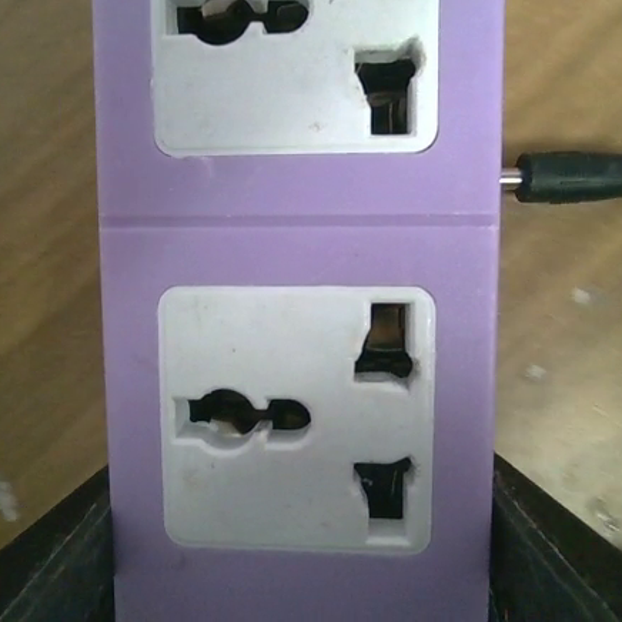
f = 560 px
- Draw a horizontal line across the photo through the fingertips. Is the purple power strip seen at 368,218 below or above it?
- above
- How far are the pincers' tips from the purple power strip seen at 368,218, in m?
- 0.052 m
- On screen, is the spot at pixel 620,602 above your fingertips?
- no
